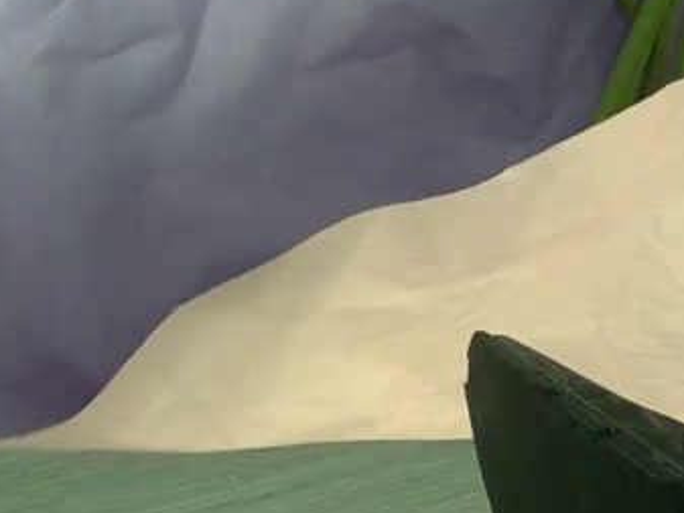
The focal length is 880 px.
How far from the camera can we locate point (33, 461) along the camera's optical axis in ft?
0.755

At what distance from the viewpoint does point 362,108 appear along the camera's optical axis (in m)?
0.254

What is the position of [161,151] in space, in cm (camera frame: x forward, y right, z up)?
(22.6, -4.8, 2.8)

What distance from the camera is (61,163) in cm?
21.4

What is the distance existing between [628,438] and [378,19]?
17.5 centimetres

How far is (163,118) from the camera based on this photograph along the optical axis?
22.4 centimetres

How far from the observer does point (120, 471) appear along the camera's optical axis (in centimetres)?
24.4

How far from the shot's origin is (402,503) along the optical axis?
0.298 m

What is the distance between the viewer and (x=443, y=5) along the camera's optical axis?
0.849 feet

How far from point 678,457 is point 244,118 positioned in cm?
16.5

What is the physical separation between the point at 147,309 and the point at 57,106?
0.198ft

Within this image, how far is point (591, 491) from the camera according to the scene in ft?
0.340

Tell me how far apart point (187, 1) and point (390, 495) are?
17.2cm

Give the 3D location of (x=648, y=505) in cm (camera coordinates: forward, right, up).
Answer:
(9.1, 3.0, -2.4)

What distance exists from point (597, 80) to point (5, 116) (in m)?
0.186

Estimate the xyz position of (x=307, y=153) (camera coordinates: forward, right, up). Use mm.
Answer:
(248, -10, 29)

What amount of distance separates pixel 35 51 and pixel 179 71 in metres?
0.038

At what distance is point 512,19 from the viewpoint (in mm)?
272
